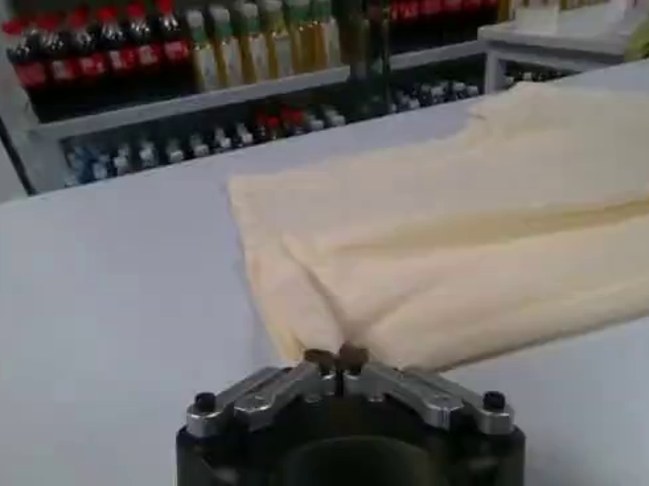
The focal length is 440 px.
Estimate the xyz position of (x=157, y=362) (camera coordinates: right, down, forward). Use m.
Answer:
(-0.096, 0.069, 0.246)

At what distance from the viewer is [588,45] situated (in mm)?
916

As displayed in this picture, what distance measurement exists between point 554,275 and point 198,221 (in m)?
0.286

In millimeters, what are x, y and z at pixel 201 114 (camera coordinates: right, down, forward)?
(-407, -425, 1432)

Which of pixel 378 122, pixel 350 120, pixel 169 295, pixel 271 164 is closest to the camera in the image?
pixel 169 295

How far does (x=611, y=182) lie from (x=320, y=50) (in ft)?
3.487

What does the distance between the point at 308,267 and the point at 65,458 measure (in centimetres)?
17.7

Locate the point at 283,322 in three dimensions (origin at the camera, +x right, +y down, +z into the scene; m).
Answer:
(-0.025, 0.048, 0.262)

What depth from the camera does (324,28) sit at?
1.242 m

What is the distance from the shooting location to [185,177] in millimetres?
479

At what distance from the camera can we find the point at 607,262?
284mm

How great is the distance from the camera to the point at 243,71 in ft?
4.047

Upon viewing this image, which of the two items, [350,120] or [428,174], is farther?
[350,120]

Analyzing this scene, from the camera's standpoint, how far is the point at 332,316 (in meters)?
0.262

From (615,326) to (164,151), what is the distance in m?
1.336

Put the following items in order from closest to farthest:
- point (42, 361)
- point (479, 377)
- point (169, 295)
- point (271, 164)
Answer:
point (479, 377), point (42, 361), point (169, 295), point (271, 164)

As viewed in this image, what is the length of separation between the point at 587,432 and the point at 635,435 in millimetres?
18

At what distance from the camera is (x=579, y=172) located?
39.2 centimetres

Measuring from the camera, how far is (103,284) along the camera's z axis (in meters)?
0.321

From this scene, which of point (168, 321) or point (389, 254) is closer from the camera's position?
point (168, 321)

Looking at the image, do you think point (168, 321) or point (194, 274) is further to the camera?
point (194, 274)

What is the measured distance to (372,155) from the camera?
1.564 ft

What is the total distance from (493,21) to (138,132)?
119.6 cm
